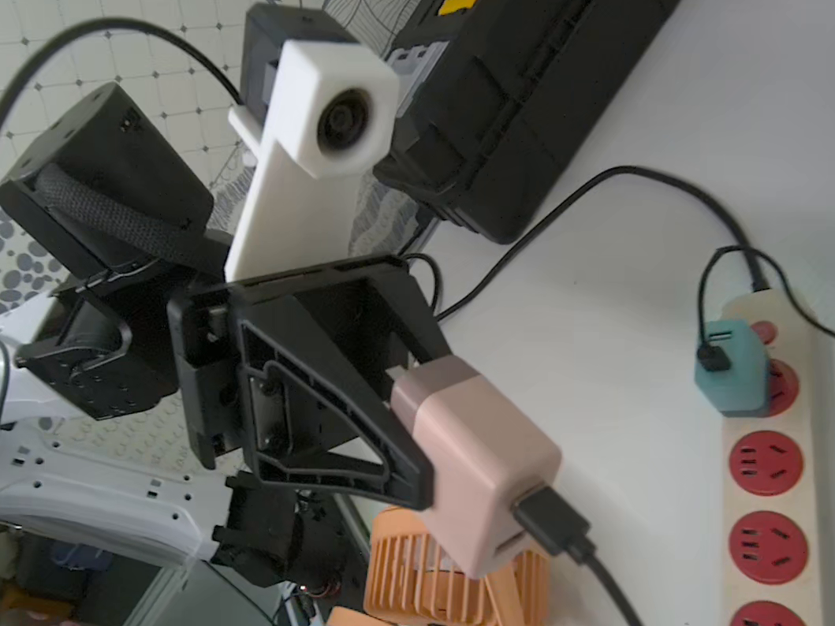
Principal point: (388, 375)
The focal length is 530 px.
Operator: I need the 3D location of the teal adapter in the camera's coordinate frame (x right, y down, z forward). What is it in cm?
Robot: (18.7, 0.3, 29.1)
